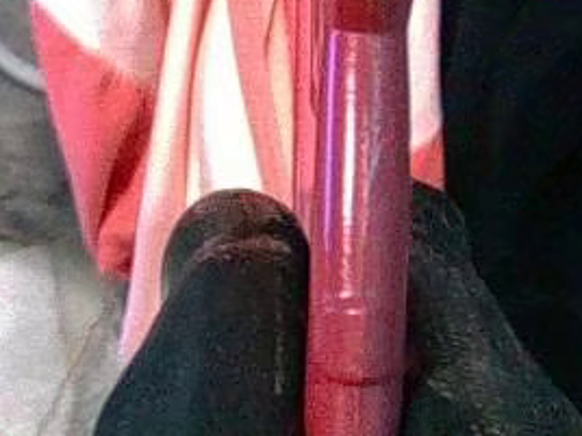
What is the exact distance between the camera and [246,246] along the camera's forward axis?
3.04 inches

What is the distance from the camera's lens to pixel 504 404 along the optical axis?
6.5cm

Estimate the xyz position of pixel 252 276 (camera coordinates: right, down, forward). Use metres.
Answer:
(-0.003, 0.005, 0.073)

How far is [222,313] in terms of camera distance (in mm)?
70

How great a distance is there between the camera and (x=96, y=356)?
891mm

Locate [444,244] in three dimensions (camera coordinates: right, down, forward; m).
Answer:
(0.014, 0.002, 0.083)

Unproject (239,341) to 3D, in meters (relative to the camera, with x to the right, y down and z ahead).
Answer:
(-0.004, 0.009, 0.067)

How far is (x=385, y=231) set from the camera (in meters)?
0.062

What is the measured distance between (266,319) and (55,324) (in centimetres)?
87.7

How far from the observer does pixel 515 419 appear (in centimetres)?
6.4

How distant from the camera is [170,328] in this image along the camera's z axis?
2.78 inches

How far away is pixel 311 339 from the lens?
0.211ft

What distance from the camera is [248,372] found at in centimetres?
6.5
